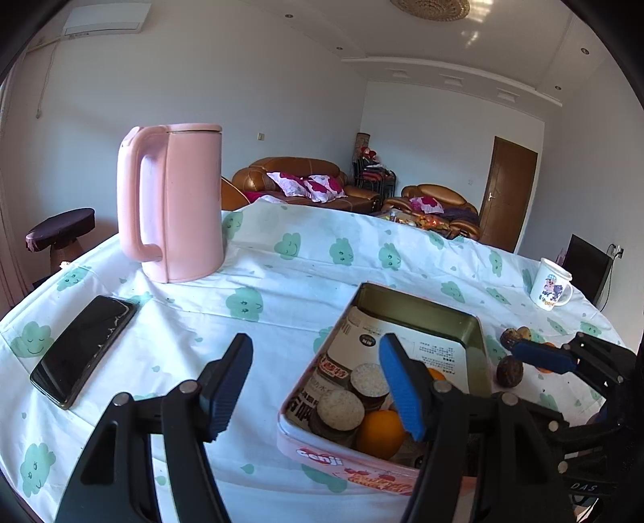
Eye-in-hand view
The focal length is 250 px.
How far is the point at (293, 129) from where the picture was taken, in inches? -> 116.4
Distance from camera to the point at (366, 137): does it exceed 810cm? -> No.
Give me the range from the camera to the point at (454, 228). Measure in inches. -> 119.4
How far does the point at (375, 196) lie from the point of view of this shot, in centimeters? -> 357.7
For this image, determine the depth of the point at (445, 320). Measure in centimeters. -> 26.0
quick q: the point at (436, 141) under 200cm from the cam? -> No.
